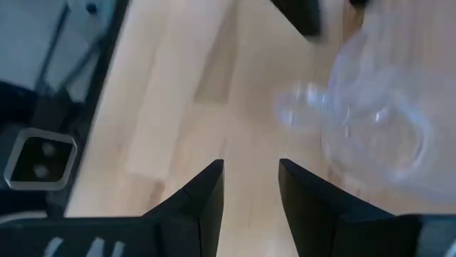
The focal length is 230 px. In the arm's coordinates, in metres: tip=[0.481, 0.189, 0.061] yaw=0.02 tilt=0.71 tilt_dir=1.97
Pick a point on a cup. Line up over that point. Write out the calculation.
Cup: pixel (377, 125)
Spot straight below the gripper: (272, 178)
Offset right in the image ≈ 0.072 m
Offset up in the image ≈ 0.033 m
Image right, in the arm's axes = (cos(yaw), sin(yaw)) = (cos(0.02), sin(0.02)) = (1.000, 0.020)
Image up, in the arm's axes = (-sin(yaw), cos(yaw)) = (-0.020, 1.000)
Move = offset right × image right + offset up × image up = 0.072 × (1.000, 0.020) + 0.033 × (-0.020, 1.000) = (0.071, 0.034) m
Goal = tip + move = (0.481, 0.189) + (0.071, 0.034) = (0.552, 0.223) m
Distance to move = √(0.071² + 0.034²) = 0.079 m
Lined up already (within 0.02 m)? 0.079 ≥ 0.02, so no
